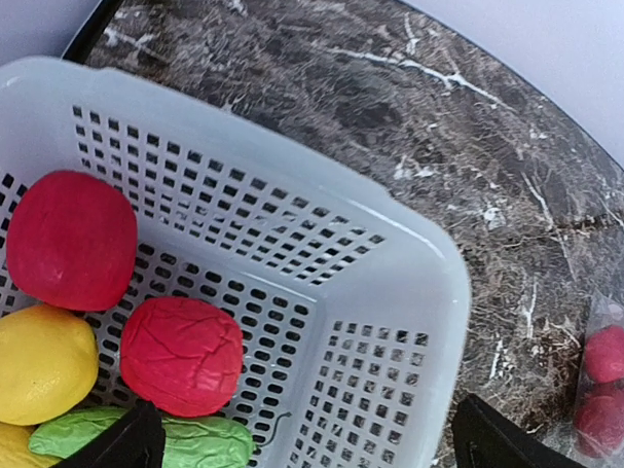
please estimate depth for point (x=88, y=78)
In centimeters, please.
12.1 cm

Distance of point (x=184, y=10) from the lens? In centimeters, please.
25.6 cm

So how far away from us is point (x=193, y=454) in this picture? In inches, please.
6.2 in

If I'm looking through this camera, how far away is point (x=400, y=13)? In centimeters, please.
34.8 cm

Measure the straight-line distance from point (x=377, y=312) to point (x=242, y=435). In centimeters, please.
10.6 cm

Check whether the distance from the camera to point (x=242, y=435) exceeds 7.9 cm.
yes

